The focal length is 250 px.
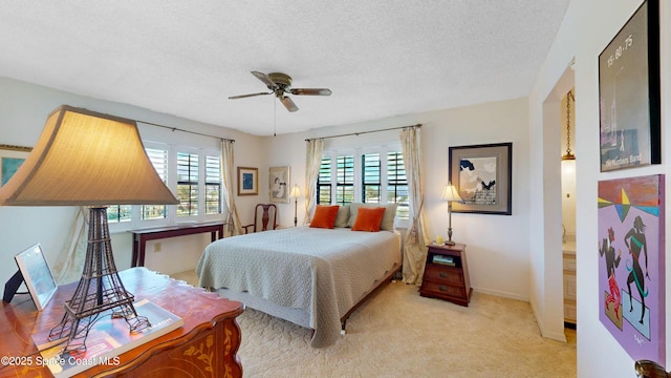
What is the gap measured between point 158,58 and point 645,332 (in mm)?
3287

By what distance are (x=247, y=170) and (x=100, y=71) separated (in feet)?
9.20

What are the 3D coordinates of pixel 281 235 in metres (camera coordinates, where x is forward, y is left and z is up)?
(3.14, 0.68, -0.58)

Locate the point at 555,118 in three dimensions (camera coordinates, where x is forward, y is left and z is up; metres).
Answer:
(2.23, -1.95, 0.63)

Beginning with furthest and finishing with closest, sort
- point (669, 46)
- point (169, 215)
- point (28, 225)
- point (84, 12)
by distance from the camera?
point (169, 215)
point (28, 225)
point (84, 12)
point (669, 46)

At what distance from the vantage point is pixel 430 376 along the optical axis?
5.84 ft

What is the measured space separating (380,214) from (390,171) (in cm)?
78

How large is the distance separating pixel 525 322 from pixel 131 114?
530cm

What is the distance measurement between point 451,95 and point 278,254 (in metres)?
2.67

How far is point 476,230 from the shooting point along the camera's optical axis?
3.32 meters

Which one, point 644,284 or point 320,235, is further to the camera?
point 320,235

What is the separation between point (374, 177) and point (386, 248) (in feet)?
4.35

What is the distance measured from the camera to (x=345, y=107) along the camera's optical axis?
348 centimetres

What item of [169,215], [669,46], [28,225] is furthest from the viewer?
[169,215]

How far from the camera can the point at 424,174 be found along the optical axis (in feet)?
11.9

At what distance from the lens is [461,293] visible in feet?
9.45

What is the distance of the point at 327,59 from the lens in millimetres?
2207

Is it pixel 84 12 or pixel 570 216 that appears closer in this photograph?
pixel 84 12

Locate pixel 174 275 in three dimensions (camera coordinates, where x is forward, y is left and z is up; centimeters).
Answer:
(390, 250, -134)

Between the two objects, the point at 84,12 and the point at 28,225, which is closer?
the point at 84,12

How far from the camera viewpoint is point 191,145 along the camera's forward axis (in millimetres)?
4164

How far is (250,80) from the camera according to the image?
262cm

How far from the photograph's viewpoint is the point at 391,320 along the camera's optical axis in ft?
8.25
